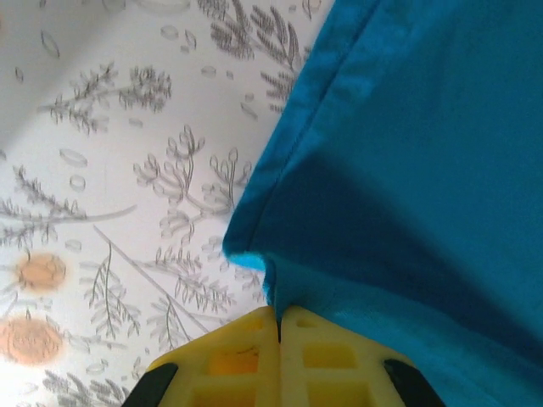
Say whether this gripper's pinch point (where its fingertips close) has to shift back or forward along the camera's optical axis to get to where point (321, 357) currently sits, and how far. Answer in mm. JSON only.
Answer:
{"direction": "back", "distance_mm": 21}

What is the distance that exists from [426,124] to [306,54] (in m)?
0.067

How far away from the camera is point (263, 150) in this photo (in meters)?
0.154

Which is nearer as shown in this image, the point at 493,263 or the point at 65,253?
the point at 65,253

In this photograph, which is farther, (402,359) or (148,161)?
(148,161)

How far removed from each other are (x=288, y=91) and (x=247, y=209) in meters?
0.058

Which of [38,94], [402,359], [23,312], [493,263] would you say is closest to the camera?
[402,359]

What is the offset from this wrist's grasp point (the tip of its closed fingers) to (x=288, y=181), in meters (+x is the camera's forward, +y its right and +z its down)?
(0.065, 0.005, -0.045)

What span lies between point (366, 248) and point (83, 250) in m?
0.140

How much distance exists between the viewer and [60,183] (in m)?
0.146

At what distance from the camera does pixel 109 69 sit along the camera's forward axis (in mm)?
137

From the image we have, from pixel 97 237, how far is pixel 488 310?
8.49 inches

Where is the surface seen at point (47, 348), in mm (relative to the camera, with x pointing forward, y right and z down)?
(166, -115, 74)

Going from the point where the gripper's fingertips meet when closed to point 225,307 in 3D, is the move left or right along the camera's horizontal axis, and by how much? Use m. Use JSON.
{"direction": "left", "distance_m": 0.028}

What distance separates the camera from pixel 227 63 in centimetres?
14.2

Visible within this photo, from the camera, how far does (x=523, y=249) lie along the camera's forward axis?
18.3 cm

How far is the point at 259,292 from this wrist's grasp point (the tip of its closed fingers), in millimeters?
82

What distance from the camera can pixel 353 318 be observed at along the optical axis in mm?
169

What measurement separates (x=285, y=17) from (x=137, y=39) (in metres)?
0.063

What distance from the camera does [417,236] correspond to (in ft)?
0.574

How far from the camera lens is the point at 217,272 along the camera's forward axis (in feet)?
0.551

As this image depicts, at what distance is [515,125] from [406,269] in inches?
3.60

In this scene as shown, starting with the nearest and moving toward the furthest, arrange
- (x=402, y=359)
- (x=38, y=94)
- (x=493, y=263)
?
1. (x=402, y=359)
2. (x=38, y=94)
3. (x=493, y=263)

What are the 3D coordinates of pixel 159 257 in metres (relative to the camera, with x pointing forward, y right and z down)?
(0.161, -0.056, 0.026)

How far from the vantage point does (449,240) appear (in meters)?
0.177

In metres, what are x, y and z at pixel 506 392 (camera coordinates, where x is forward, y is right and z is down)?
(0.198, 0.141, 0.114)

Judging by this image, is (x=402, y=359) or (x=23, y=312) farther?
(x=23, y=312)
